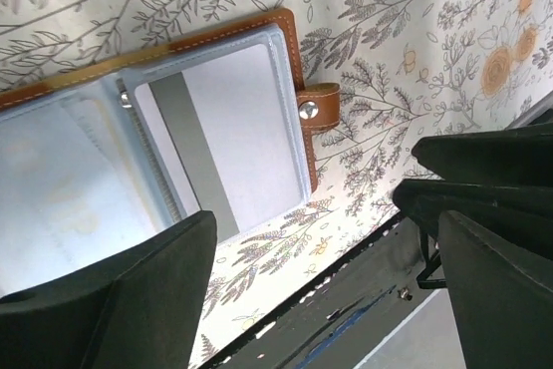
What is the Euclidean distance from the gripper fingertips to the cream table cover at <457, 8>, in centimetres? The gap is 18.9 cm.
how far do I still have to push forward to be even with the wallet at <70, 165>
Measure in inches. About 0.5 in.
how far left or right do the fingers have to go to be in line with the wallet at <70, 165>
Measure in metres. Something like 0.091 m left.
